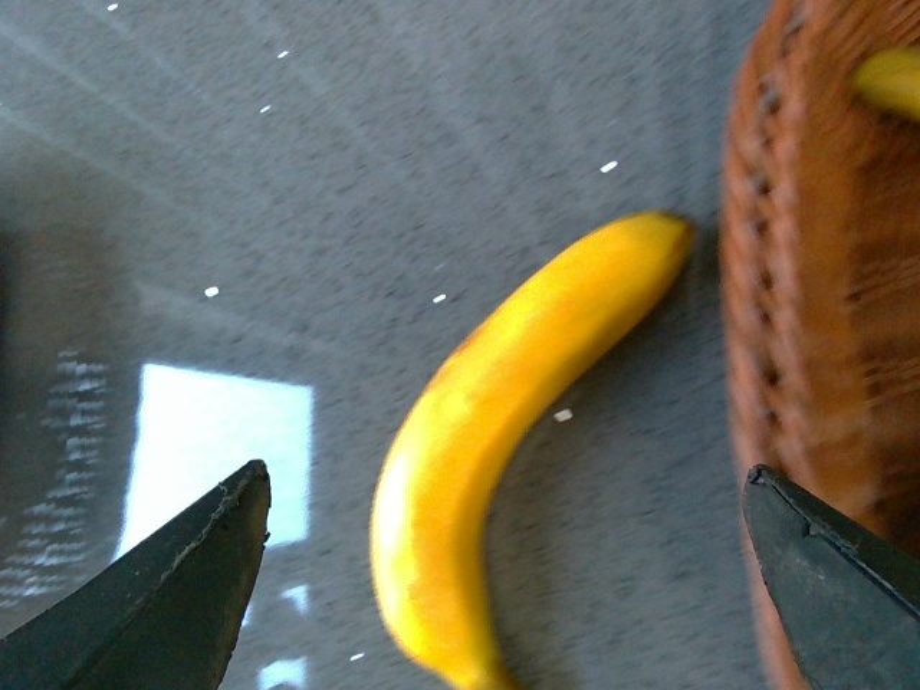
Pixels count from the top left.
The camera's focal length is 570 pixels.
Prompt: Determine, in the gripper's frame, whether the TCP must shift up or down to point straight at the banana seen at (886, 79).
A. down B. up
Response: B

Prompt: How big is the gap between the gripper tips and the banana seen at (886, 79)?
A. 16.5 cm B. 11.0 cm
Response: A

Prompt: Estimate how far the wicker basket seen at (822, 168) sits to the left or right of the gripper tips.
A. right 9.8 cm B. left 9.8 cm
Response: A

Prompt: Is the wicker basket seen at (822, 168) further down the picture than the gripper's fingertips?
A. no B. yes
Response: A

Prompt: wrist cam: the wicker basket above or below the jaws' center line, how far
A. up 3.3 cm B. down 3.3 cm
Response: A

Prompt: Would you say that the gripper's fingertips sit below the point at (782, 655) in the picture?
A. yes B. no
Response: B

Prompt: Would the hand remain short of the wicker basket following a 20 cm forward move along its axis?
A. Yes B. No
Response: B

